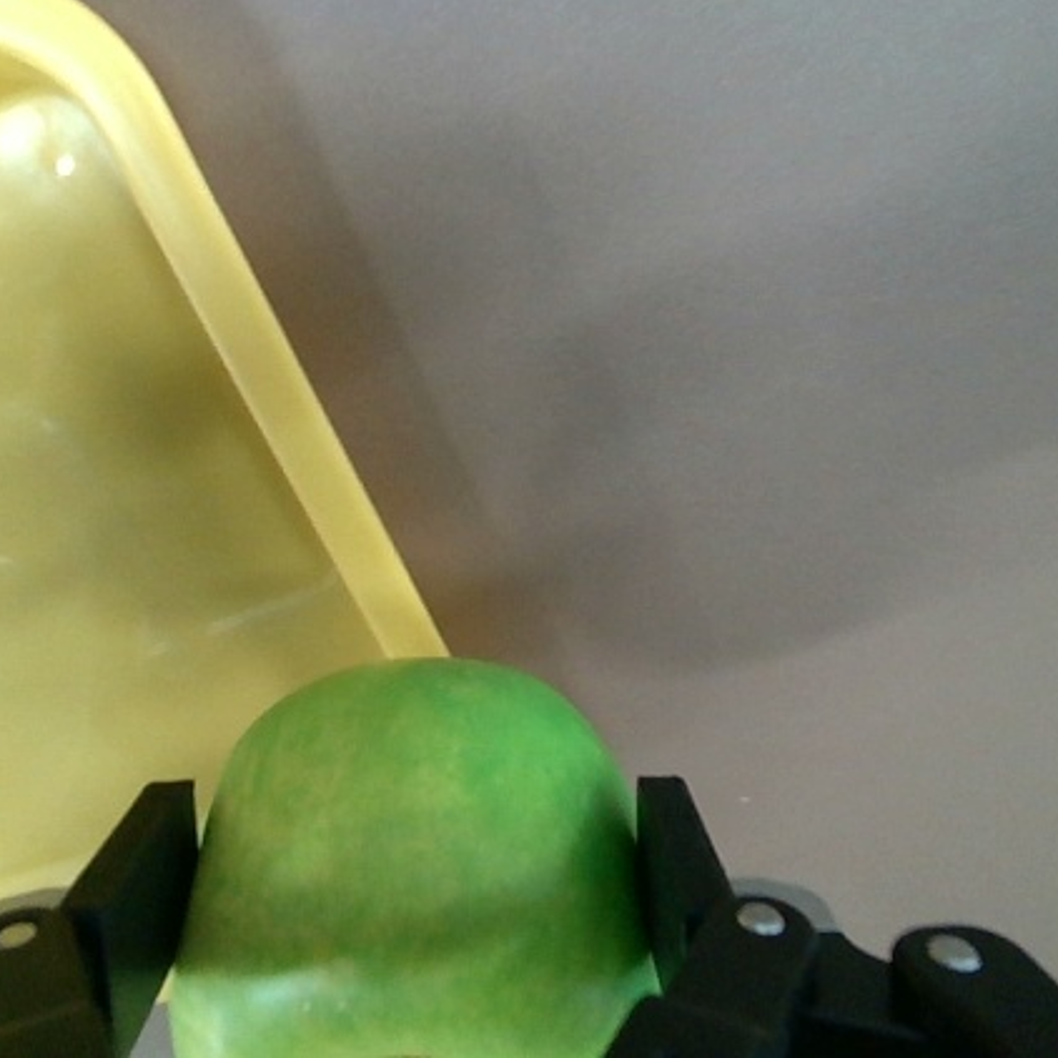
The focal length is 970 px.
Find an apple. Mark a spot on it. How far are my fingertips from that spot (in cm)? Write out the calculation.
Where the fingertips would meet: at (415, 813), depth ≈ 16.4 cm
Apple: at (414, 881), depth ≈ 12.4 cm
Ahead = object depth - fingertip depth = 12.4 - 16.4 = -4.0 cm
Right of the fingertips ≈ 0.3 cm
Down from the fingertips ≈ -0.6 cm
Total distance = sqrt(ahead^2 + right^2 + down^2) = sqrt((-4.0)^2 + 0.3^2 + (-0.6)^2) = 4.1 cm
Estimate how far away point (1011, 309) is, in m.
0.221
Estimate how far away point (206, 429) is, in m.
0.237
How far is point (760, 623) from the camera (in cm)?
26.2
